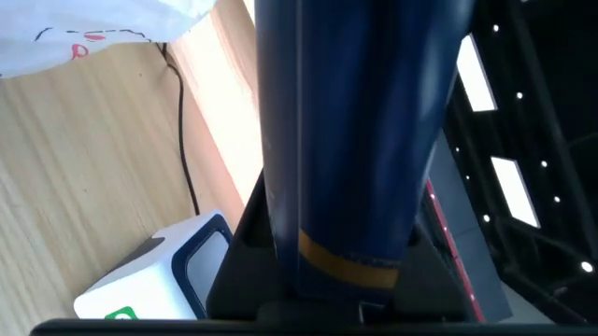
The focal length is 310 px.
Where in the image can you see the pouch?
[355,131]

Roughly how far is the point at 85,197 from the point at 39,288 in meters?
0.071

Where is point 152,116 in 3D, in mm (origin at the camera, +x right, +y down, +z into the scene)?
(-174, -63, 366)

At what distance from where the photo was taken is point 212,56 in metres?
0.534

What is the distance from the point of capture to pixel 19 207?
0.541 feet

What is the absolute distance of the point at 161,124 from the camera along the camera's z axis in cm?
37.8

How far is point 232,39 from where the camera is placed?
1.719 feet

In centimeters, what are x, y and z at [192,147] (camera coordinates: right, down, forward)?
(-15.0, -2.9, 43.8)

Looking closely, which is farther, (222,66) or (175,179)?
(222,66)

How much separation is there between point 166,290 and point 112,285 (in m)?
0.030

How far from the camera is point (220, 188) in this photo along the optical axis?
0.479 metres

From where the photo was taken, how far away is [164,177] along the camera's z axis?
32.9 cm

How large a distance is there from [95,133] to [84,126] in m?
0.010

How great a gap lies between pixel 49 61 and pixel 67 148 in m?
0.061

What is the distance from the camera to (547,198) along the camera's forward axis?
3022 millimetres

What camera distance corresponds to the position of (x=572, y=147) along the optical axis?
2662 mm

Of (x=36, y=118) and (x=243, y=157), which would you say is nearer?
(x=36, y=118)

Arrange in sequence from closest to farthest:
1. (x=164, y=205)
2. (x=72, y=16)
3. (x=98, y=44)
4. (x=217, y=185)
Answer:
(x=72, y=16), (x=98, y=44), (x=164, y=205), (x=217, y=185)

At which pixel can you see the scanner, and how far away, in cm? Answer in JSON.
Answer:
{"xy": [160, 279], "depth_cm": 15.7}
